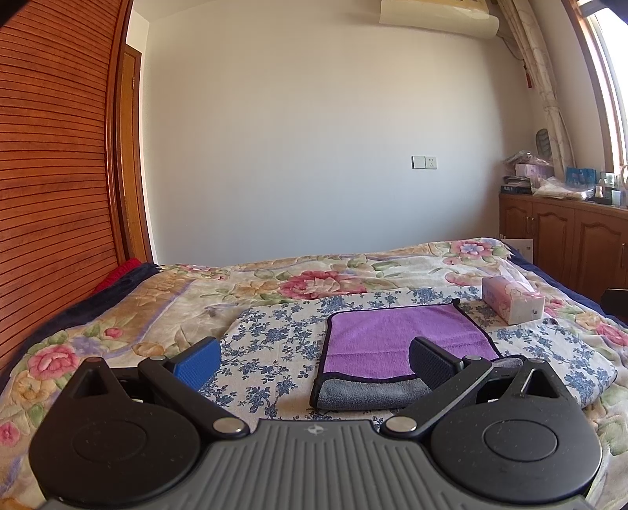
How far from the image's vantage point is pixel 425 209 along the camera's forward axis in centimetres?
173.6

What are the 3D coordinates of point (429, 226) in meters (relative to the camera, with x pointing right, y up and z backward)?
(0.714, 0.289, -1.764)

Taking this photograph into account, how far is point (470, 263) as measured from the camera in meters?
0.92

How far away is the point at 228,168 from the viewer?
1.69m

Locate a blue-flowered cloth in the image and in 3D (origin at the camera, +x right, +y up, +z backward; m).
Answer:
(275, 337), at (-0.077, -0.121, -0.526)

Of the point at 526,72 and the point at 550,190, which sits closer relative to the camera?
the point at 550,190

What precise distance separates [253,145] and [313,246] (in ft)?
2.43

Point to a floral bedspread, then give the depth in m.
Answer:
(118, 314), 0.606 m

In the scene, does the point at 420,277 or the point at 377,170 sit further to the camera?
the point at 377,170

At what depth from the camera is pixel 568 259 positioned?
1063 mm

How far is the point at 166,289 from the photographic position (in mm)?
788

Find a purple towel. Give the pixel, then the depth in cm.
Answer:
(400, 337), 47.3 cm

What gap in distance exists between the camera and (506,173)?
1.63 meters

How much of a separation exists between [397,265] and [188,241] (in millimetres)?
1432

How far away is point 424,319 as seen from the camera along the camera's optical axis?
53.0cm

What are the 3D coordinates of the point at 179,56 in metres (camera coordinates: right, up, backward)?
(-0.957, 1.502, -1.449)

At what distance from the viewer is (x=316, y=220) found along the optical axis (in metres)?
1.77

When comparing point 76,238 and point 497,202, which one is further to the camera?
point 497,202

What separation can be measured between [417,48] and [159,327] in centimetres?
208.5

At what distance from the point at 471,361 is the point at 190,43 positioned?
7.545ft

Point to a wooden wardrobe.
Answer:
[51, 157]
